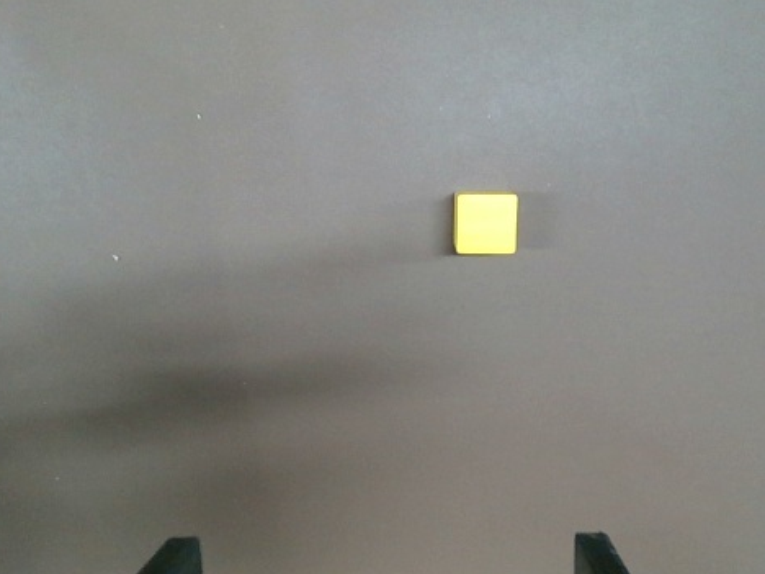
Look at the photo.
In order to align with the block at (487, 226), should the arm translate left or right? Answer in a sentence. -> Compared with the jaws, the block at (487, 226) is off to the right.
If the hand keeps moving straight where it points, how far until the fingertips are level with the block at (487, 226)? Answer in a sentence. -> The gripper's remaining advance to be level with the block at (487, 226) is 38.3 centimeters.
